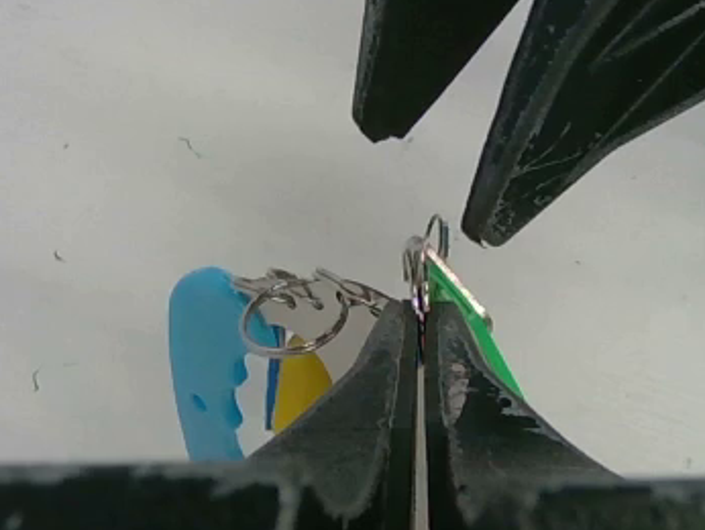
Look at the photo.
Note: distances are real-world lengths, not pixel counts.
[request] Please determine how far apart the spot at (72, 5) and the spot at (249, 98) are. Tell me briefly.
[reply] Around 124 millimetres, point to point.
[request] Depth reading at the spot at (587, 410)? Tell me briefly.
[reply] Approximately 335 millimetres.
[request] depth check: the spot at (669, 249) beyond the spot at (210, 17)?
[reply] No.
